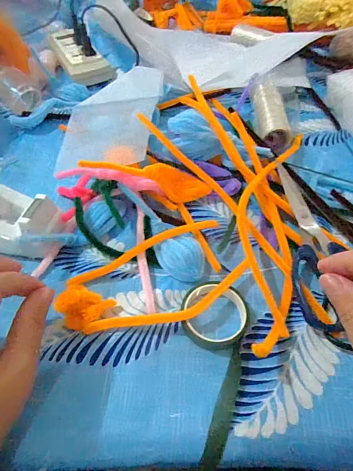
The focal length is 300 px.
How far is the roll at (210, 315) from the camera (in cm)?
24.2
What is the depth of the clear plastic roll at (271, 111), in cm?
38.8
